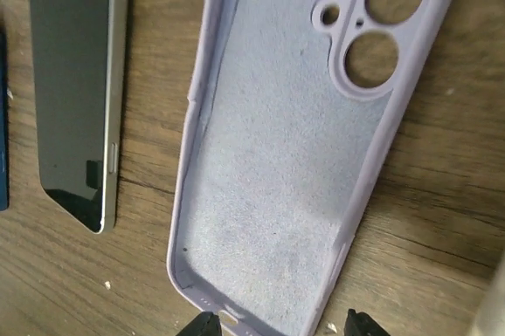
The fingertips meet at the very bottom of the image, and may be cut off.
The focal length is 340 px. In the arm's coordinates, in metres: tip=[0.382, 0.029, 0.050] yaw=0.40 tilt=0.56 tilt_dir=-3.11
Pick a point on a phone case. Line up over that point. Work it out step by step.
Phone case: pixel (286, 141)
Spot straight below the gripper: (336, 279)
Error right in the image ≈ -0.021 m
Error up in the image ≈ 0.050 m
Image right, in the arm's axes = (cos(yaw), sin(yaw)) = (cos(0.40), sin(0.40)) = (0.921, 0.389)
Image up, in the arm's axes = (-sin(yaw), cos(yaw)) = (-0.389, 0.921)
Move = error right × image right + error up × image up = -0.021 × (0.921, 0.389) + 0.050 × (-0.389, 0.921) = (-0.039, 0.038) m
Target = tip + move = (0.382, 0.029) + (-0.039, 0.038) = (0.343, 0.067) m
Distance to move = √((-0.039)² + 0.038²) = 0.054 m
Lined up before the move (within 0.02 m)? 0.054 ≥ 0.02, so no
